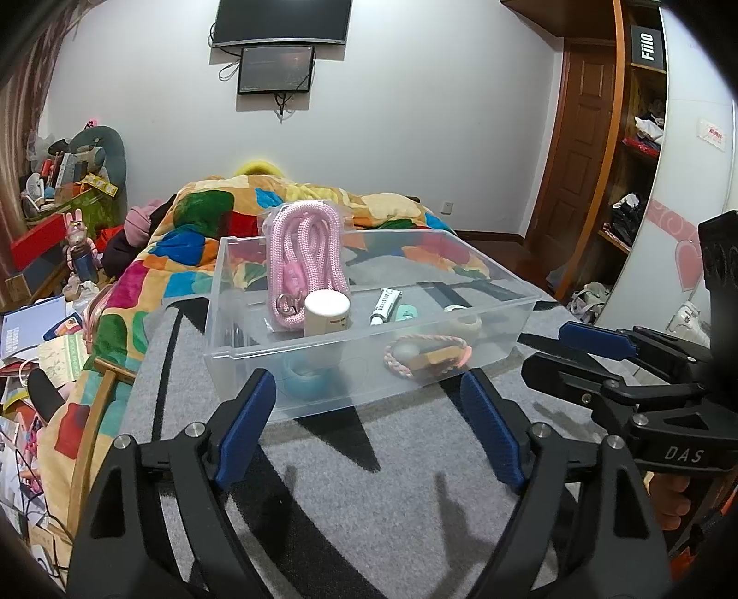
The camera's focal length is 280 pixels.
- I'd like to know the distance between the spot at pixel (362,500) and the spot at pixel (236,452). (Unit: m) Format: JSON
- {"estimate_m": 0.102}
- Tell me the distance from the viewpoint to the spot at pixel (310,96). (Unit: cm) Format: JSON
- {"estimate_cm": 126.9}
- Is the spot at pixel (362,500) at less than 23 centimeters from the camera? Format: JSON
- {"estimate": true}
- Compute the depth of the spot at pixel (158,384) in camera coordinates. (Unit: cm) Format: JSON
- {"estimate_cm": 17.3}
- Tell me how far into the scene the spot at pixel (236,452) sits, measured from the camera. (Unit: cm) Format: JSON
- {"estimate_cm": 6.9}
